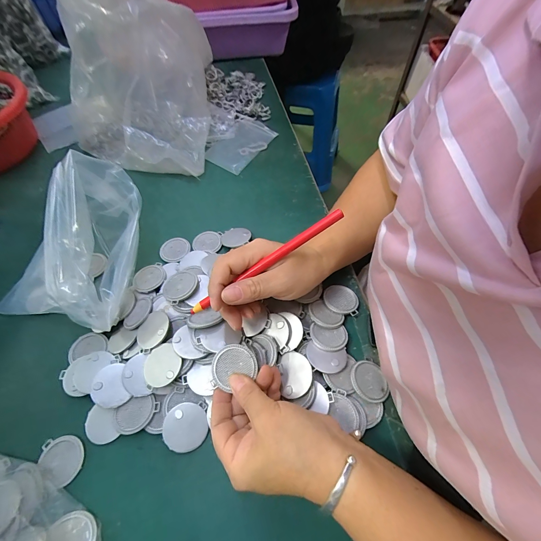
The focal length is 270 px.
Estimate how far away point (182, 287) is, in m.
0.30
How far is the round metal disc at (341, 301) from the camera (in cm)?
31.8
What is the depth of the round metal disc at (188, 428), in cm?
25.5
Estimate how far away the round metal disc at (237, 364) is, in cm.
24.4
